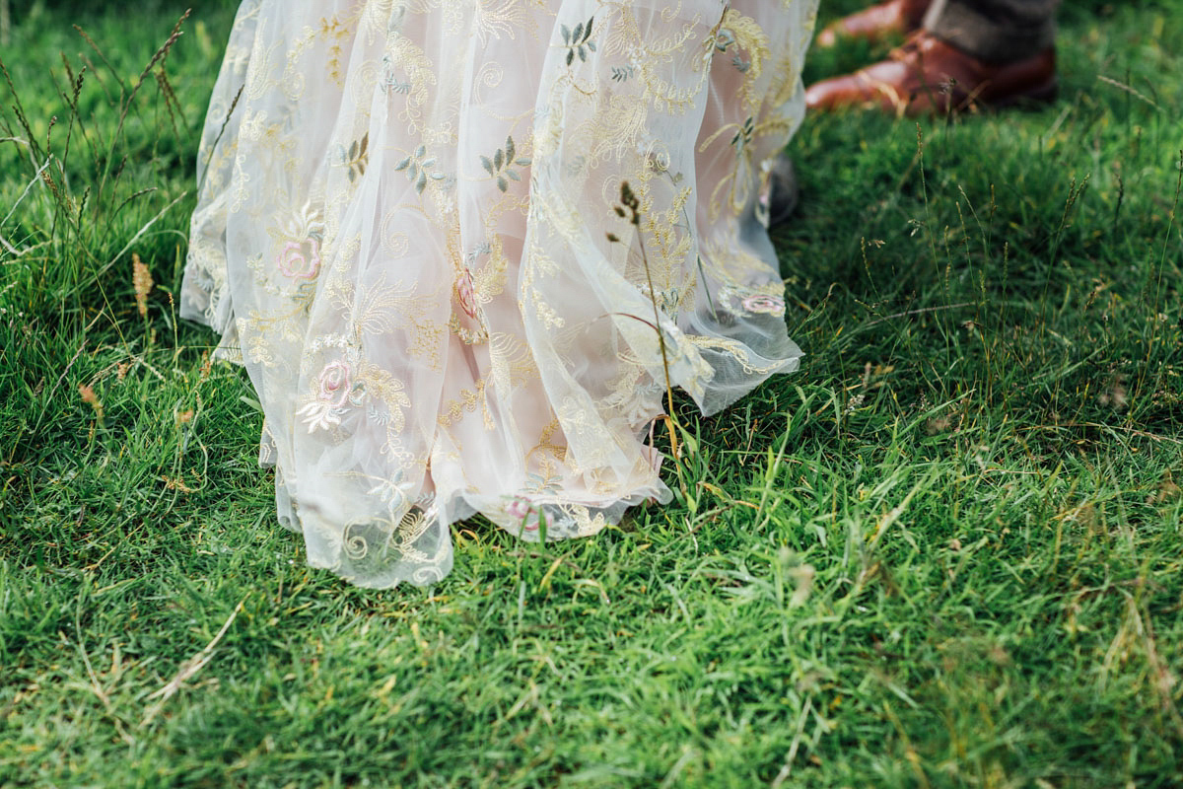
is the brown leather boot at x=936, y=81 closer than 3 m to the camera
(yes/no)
Yes.
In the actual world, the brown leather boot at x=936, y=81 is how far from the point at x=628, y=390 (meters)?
0.68 m.
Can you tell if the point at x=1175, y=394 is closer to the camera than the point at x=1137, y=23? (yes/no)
Yes.
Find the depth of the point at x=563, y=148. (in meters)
1.11 m.
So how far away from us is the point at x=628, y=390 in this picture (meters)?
1.16 m.
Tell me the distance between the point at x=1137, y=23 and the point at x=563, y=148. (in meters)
1.04 m.
